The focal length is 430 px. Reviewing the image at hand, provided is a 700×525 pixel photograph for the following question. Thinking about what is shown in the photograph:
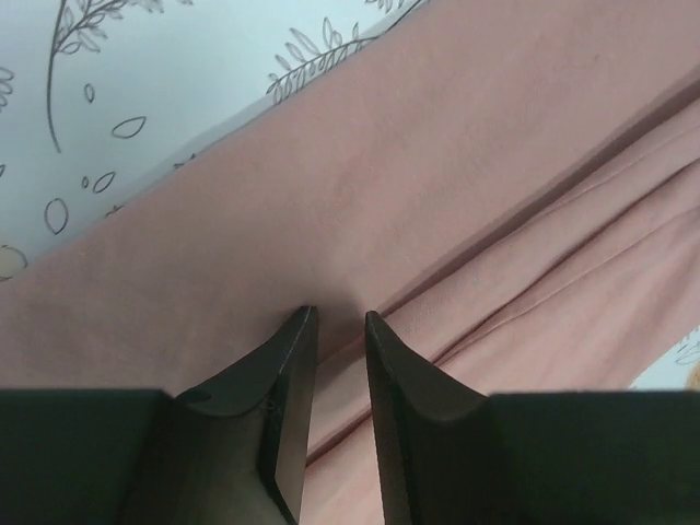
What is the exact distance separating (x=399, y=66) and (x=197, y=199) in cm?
7.0

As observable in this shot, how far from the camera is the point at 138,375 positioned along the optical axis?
134mm

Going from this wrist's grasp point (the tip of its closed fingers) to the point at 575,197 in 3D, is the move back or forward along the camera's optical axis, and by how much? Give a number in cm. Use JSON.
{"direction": "forward", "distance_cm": 2.2}

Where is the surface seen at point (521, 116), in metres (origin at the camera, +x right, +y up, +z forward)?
(0.062, 0.052, 0.147)

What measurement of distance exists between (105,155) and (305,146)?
0.053 meters

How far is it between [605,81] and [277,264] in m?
0.134

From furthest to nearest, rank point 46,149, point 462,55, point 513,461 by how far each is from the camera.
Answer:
1. point 462,55
2. point 46,149
3. point 513,461

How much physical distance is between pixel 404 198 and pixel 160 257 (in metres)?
0.079

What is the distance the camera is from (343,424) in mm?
175

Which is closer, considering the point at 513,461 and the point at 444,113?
the point at 513,461

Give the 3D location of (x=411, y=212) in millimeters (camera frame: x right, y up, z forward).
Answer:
(24, 19, 149)

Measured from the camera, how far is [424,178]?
14.5 centimetres

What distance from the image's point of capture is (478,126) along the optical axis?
0.470 ft

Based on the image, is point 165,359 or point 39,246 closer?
point 39,246

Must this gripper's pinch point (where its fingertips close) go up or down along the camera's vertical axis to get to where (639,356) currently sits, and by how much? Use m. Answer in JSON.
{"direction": "down", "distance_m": 0.031}

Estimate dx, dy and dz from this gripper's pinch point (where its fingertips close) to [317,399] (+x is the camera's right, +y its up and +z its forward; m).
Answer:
(-0.008, -0.034, 0.018)

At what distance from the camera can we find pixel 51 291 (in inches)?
4.58

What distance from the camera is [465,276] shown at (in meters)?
0.169

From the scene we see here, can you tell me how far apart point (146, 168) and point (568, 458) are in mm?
116

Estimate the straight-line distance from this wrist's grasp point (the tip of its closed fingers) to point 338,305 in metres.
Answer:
0.007

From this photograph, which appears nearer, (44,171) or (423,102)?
(44,171)

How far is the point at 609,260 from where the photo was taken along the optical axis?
0.196m

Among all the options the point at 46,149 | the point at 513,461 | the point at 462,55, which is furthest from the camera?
the point at 462,55

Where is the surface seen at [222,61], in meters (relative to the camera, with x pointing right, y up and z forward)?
(-0.031, 0.053, 0.110)

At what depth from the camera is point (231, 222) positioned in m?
0.128

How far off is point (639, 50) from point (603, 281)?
9.9cm

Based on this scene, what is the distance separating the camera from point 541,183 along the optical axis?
0.163 m
